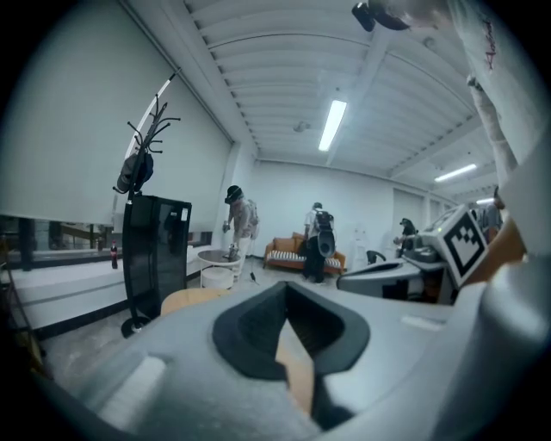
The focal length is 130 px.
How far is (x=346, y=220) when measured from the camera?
3.184 metres

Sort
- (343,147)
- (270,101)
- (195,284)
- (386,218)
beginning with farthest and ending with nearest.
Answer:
1. (386,218)
2. (343,147)
3. (270,101)
4. (195,284)

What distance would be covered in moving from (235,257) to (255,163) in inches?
109.32

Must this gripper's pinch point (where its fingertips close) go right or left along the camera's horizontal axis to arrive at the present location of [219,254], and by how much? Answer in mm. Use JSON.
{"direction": "left", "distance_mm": 902}

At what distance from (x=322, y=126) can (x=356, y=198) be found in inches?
81.36

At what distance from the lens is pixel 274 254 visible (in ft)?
8.874

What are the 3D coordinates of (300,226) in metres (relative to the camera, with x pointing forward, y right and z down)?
(3.284, 0.512, 0.226)

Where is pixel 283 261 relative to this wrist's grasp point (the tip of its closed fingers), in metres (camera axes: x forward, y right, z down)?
(2.509, 0.050, 0.867)

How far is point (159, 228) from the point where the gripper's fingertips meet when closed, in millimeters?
1140

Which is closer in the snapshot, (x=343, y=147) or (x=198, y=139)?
(x=198, y=139)

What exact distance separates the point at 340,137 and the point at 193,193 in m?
2.724

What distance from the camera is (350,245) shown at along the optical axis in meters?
3.100

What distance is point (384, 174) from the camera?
120.49 inches

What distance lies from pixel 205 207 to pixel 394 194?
4900mm

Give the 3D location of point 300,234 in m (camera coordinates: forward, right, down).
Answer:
(3.227, 0.504, 0.440)

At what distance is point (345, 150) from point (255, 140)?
223.1 cm

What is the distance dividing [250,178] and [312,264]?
2620 millimetres

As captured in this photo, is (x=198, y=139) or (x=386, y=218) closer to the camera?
(x=198, y=139)

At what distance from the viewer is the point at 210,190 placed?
85.28 inches

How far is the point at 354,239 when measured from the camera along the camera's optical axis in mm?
3026

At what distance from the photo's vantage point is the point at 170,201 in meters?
0.857

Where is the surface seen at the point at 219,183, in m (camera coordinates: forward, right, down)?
(2.413, -1.217, -0.669)

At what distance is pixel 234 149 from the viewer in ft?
8.355

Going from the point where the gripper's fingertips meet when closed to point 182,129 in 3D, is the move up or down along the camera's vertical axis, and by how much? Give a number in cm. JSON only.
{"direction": "up", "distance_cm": 121.9}

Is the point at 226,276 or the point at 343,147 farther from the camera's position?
the point at 343,147

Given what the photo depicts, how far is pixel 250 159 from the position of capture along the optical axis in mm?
3138

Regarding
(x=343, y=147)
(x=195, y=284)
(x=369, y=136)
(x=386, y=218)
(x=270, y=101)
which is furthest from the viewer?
(x=386, y=218)
